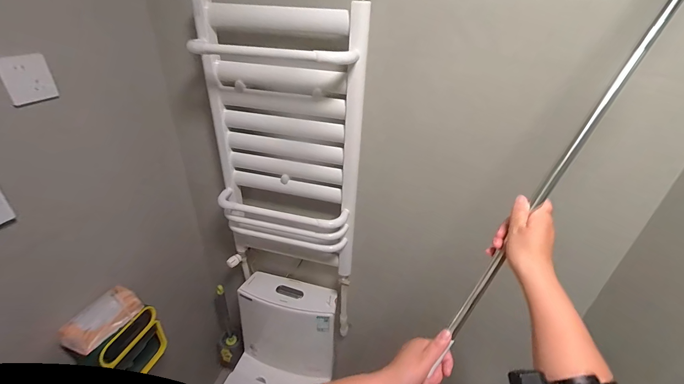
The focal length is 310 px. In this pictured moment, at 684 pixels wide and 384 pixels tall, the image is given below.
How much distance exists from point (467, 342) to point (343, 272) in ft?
2.68

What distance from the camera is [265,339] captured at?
1.26 meters

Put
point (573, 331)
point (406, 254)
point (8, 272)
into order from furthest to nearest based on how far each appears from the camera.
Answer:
point (406, 254), point (8, 272), point (573, 331)

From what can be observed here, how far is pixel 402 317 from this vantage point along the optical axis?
4.248 feet

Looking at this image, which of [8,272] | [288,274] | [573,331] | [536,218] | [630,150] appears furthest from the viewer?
[288,274]

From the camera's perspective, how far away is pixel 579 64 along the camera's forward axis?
717 millimetres

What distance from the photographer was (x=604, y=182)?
840 millimetres

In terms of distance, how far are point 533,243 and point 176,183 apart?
1077mm

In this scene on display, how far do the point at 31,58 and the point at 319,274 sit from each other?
0.95 metres

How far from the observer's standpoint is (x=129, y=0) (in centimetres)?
85.3

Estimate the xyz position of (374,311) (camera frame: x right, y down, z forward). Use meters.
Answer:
(0.140, 0.513, 1.337)

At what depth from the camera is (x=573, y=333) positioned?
35.0cm

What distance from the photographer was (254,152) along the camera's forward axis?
943mm

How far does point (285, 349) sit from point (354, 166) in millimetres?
853

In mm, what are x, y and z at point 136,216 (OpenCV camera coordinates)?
(-653, 78, 991)

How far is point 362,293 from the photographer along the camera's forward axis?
136.4cm

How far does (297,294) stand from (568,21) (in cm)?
110.4

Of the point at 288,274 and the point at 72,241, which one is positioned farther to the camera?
the point at 288,274

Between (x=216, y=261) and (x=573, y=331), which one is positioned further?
(x=216, y=261)

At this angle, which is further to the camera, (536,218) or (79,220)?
(79,220)

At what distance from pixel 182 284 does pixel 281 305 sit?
1.496 feet

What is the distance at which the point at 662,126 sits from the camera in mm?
721

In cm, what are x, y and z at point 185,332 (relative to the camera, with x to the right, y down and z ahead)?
(-68.5, 61.5, 136.4)
